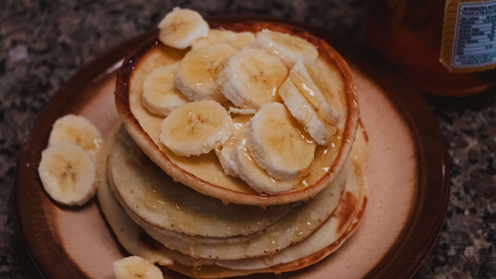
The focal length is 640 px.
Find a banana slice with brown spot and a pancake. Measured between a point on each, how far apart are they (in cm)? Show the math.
Banana slice with brown spot: at (280, 142), depth: about 28.5 cm
Pancake: at (208, 162), depth: about 29.7 cm
Offset in the image plane: about 3.4 cm
Depth offset = 29.7 - 28.5 = 1.2 cm
Straight-line distance = sqrt(offset in the image plane^2 + depth offset^2) = sqrt(3.4^2 + 1.2^2) = 3.6 cm
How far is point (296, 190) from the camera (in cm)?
28.7
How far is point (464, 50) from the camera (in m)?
0.36
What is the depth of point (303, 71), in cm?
29.6
